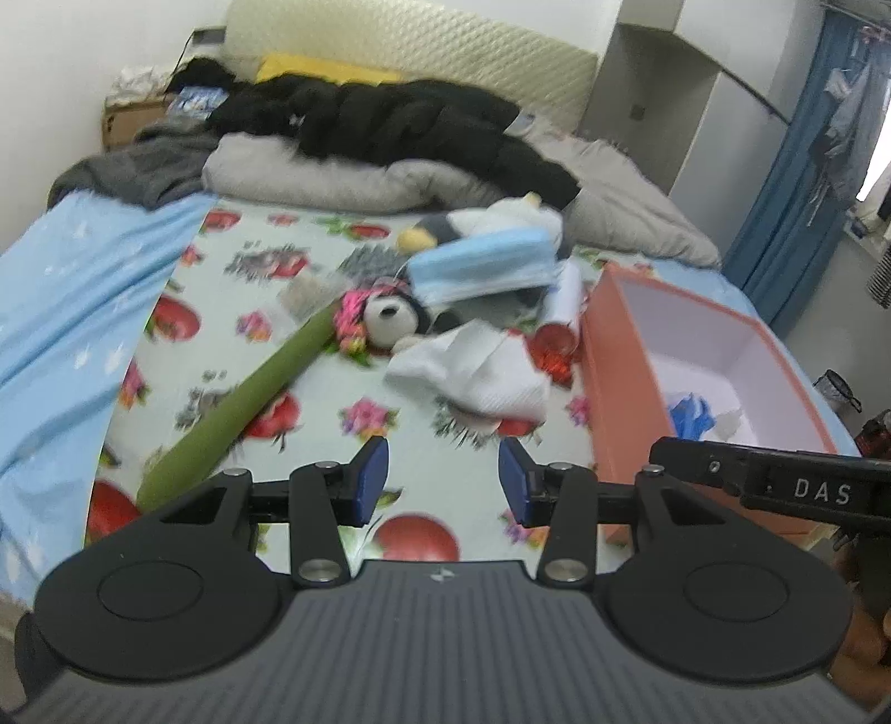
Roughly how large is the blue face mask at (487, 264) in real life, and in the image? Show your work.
Real size ≈ 17.9 cm
Edge pixels: (409, 279), (554, 252)
Size in pixels = √((554 − 409)² + (279 − 252)²) = 147 px
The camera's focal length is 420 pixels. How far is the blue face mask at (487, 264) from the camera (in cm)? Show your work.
Distance = focal length × real size / size in pixels = 420 × 17.9 / 147 = 51.1 cm
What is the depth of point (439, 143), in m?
0.712
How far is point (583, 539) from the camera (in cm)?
6.7
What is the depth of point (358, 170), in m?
0.734
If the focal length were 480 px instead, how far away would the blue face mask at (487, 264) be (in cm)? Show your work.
Distance = focal length × real size / size in pixels = 480 × 17.9 / 147 = 58.4 cm
